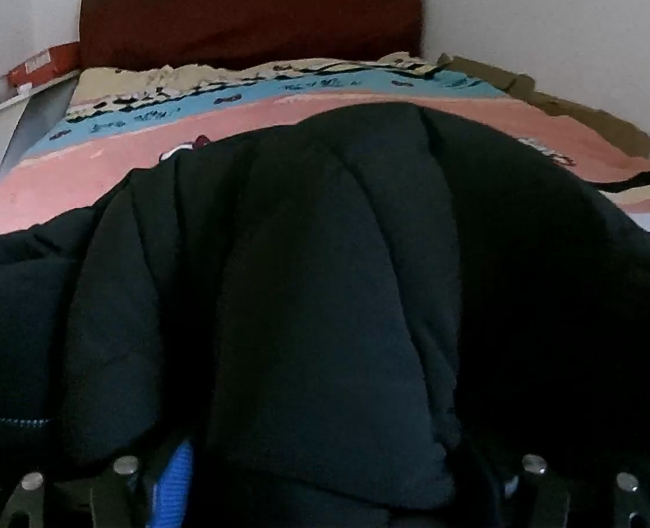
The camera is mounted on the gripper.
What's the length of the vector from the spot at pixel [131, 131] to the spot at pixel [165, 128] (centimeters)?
~13.6 cm

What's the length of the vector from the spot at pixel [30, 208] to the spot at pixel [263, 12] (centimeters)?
~121.5 cm

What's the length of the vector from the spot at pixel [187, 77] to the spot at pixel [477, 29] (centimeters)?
~110.6 cm

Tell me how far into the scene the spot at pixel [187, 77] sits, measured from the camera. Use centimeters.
~107.2 cm

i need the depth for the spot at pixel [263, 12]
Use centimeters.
~114.2 cm

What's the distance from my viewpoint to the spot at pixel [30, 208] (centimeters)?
~37.0 cm

